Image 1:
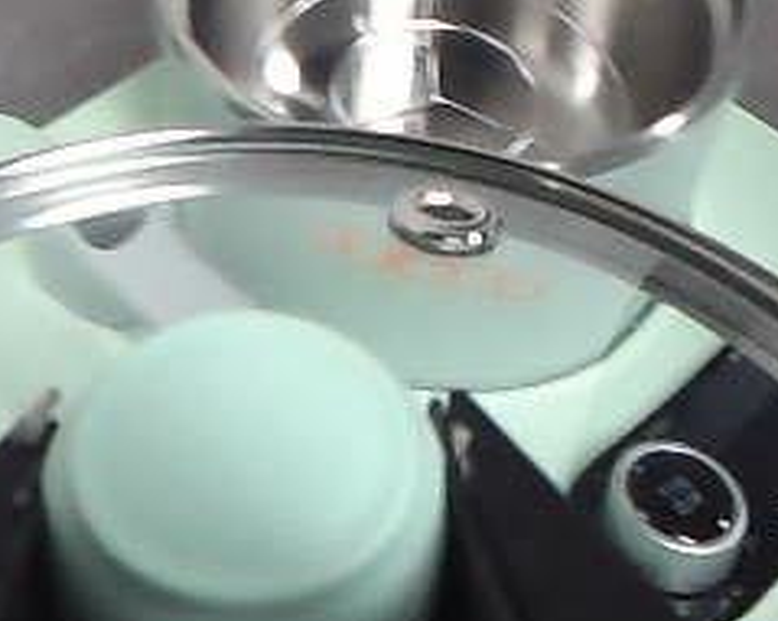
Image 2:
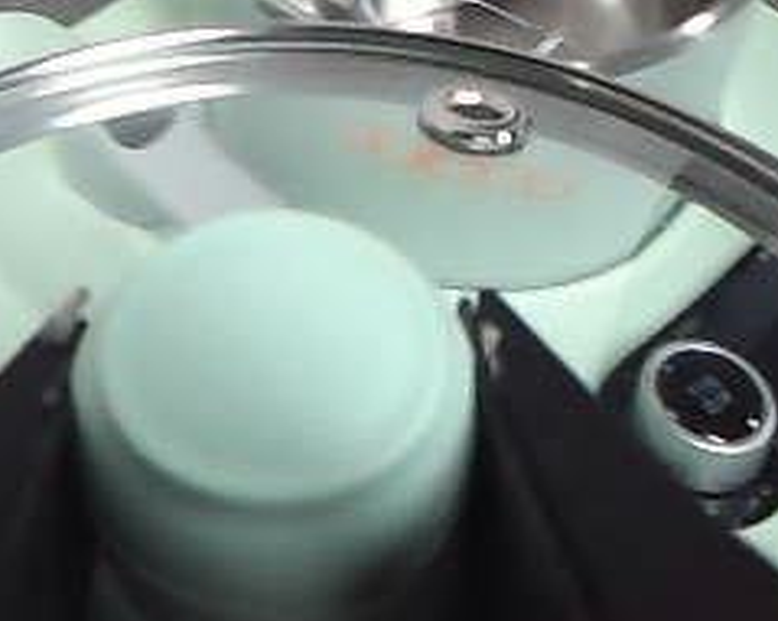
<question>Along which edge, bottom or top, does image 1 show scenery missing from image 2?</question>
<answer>top</answer>
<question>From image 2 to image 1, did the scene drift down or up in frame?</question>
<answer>down</answer>
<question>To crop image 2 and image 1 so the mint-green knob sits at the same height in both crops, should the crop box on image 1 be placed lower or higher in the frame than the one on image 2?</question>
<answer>lower</answer>
